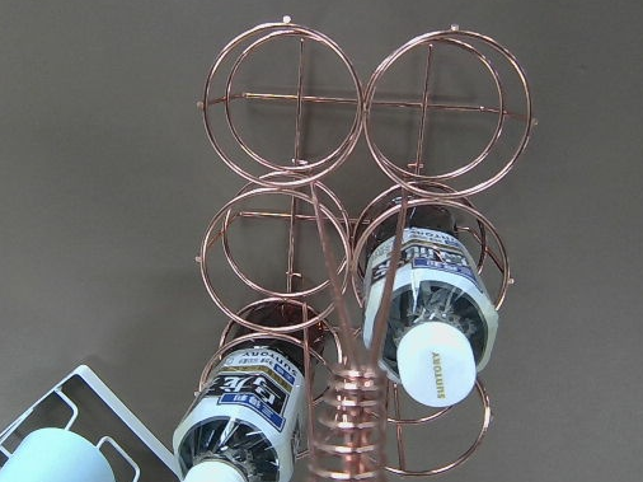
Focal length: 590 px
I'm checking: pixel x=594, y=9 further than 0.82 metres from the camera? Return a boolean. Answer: false
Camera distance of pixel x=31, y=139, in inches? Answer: 17.0
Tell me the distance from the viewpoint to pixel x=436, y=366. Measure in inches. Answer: 9.9
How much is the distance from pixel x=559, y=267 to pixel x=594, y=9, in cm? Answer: 18.0
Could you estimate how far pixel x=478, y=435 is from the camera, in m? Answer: 0.476
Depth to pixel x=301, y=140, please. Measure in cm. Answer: 42.6
